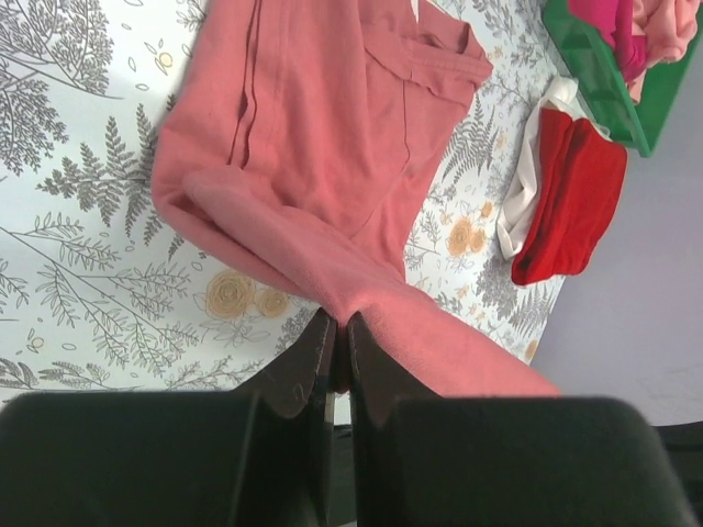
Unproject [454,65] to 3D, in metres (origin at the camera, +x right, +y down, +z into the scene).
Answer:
(0.097, -0.176, 0.372)

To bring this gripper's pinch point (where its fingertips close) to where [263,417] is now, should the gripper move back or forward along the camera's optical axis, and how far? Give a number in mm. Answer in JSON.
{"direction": "back", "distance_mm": 115}

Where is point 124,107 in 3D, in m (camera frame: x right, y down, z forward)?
(-0.122, -0.090, 0.239)

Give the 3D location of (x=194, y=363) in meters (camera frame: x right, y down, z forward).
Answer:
(-0.109, 0.071, 0.317)

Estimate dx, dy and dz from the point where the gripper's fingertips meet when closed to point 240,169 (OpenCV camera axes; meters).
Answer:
(-0.063, -0.080, 0.121)

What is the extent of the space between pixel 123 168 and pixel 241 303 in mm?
127

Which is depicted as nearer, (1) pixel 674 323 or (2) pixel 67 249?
(2) pixel 67 249

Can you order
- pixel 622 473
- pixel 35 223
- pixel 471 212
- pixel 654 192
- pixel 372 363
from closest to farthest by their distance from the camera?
pixel 622 473, pixel 372 363, pixel 35 223, pixel 471 212, pixel 654 192

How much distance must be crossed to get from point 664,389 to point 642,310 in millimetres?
128

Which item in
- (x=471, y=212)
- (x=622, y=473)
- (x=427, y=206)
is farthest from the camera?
(x=471, y=212)

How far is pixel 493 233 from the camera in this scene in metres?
0.549

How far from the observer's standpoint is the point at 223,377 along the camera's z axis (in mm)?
338

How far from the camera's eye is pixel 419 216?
44.0 cm

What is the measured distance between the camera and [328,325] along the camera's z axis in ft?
0.405

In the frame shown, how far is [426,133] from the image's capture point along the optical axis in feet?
1.241

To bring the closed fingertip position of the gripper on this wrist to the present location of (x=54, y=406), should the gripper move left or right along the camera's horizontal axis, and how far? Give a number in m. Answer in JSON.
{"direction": "left", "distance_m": 0.021}

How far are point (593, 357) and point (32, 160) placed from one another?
824 mm

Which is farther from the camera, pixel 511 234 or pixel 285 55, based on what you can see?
pixel 511 234

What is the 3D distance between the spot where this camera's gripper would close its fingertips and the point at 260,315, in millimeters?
206

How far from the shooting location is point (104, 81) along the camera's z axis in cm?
22.9

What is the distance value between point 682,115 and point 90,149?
0.894 meters

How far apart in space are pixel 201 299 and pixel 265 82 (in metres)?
0.153

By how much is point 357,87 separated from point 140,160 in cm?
15.7

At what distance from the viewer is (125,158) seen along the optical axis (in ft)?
0.811

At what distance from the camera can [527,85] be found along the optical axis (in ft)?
1.649

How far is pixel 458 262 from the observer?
513 mm

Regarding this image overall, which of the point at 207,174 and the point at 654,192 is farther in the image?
the point at 654,192
